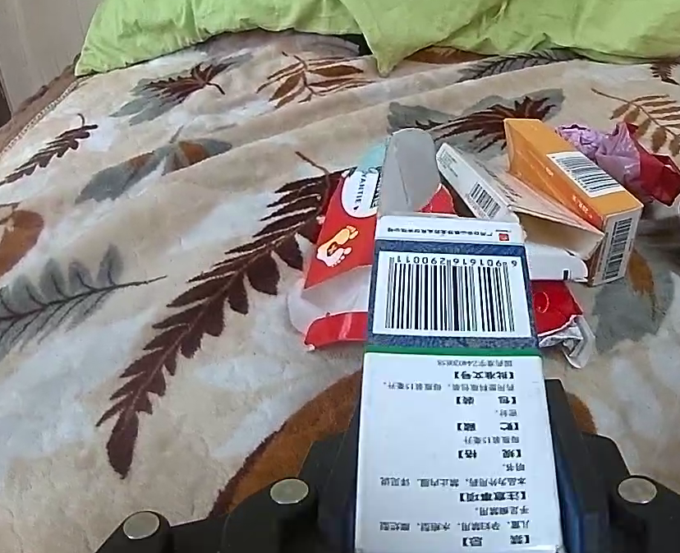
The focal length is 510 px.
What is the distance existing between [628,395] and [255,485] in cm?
14.9

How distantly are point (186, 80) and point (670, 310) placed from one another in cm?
52.4

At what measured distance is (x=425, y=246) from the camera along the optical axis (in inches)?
4.36

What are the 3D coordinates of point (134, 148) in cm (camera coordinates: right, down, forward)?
(-19.7, -11.4, 43.5)

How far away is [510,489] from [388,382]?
0.097ft

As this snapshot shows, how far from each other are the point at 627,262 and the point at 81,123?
21.72 inches

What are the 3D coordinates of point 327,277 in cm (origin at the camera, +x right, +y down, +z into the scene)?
(-0.6, 0.0, 22.0)

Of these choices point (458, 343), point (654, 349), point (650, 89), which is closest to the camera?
point (458, 343)

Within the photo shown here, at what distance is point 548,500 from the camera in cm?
7.4

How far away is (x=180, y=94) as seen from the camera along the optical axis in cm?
50.5

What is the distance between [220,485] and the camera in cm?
17.4

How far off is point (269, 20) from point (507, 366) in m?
0.537

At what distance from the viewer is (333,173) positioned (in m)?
0.334

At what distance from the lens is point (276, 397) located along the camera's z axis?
20.4cm

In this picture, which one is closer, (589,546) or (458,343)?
(589,546)

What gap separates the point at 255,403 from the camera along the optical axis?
0.203m

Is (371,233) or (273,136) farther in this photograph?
(273,136)

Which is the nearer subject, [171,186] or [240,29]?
[171,186]

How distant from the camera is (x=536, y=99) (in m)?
0.400

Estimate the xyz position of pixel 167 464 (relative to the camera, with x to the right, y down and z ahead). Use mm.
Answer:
(-72, 73, 183)

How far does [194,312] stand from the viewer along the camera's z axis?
0.248 meters

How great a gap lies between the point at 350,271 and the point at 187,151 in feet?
0.759

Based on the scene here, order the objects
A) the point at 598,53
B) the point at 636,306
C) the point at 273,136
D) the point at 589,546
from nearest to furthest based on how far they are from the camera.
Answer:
the point at 589,546 → the point at 636,306 → the point at 273,136 → the point at 598,53
